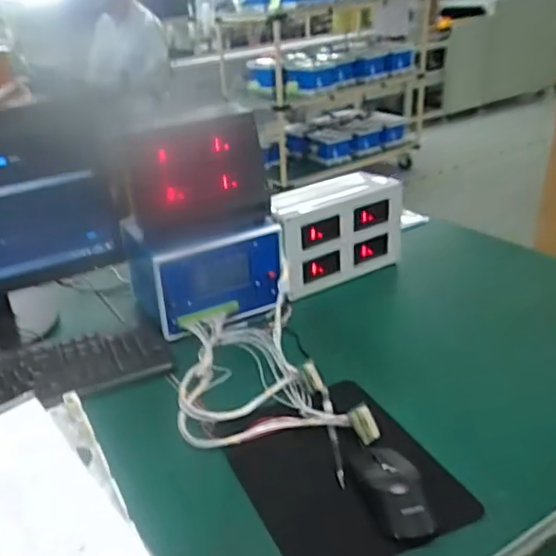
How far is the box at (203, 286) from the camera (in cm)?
92.7
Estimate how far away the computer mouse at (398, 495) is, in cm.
57.7
